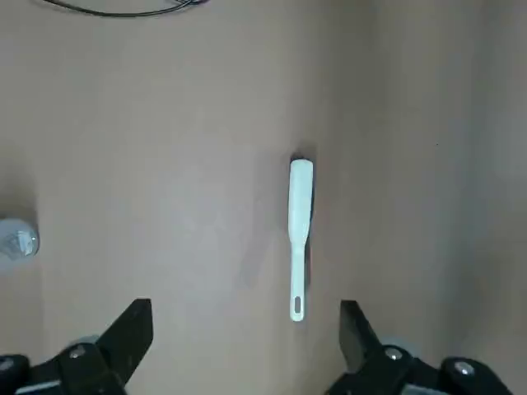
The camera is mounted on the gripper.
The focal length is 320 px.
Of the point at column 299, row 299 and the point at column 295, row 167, the point at column 299, row 299 is higher.
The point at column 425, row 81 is 0.0 centimeters above the table.
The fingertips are 45.0 centimeters off the table.
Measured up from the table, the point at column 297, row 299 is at 8.3 centimeters.
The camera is 59.7 centimeters above the table.
